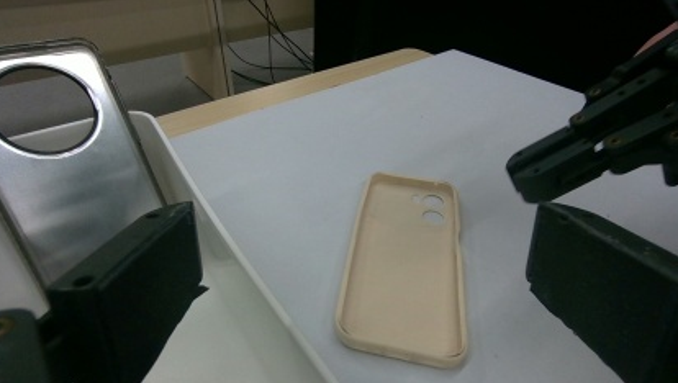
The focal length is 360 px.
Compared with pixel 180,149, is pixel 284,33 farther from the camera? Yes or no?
Yes.
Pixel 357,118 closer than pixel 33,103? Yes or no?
Yes.
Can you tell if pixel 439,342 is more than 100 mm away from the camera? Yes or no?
Yes.
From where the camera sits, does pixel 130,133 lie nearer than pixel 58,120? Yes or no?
Yes.
